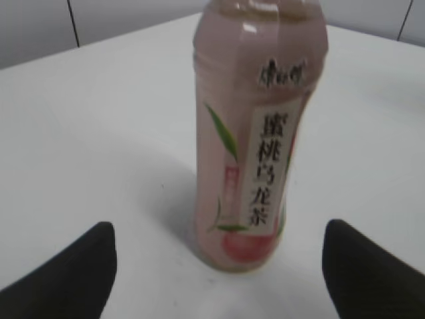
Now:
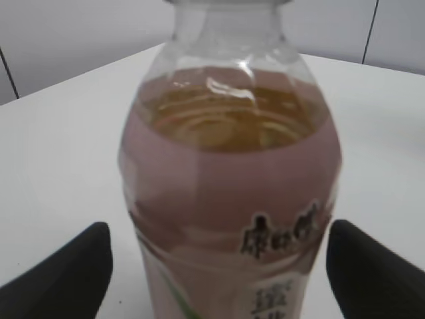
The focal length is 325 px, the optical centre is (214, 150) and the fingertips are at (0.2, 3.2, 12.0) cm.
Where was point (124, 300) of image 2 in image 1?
[166, 185]
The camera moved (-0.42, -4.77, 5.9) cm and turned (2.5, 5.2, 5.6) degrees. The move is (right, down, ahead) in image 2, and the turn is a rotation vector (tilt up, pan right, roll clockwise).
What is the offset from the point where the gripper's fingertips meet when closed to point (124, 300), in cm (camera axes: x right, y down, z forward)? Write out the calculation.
In image 1: (166, 185)
Lens distortion: small
Without the rotation = (166, 185) rotated by (-2.5, -5.2, -5.6) degrees = (139, 206)
Disparity in y = 206 - 300 = -94 px
Pixels from centre = 206 - 150 = 56 px
Depth = (focal length × move down - pixels from centre × move ahead) / disparity = (325 × (-4.77) - 56 × 5.9) / (-94) = (-1550.25 - 330.4) / (-94) = -1880.65 / (-94) = 20.0 cm
Right of the camera = (x - centre x) × depth / focal length = (124 - 214) × 20.0 / 325 = -5.5 cm
Down from the camera = (y - centre y) × depth / focal length = (300 - 150) × 20.0 / 325 = 9.2 cm
Offset = (right, down, depth) - fingertips = (-5.5, 9.2, 20.0) - (0.2, 3.2, 12.0) = (-5.7, 6.0, 8.0) cm
Between the fingers? no
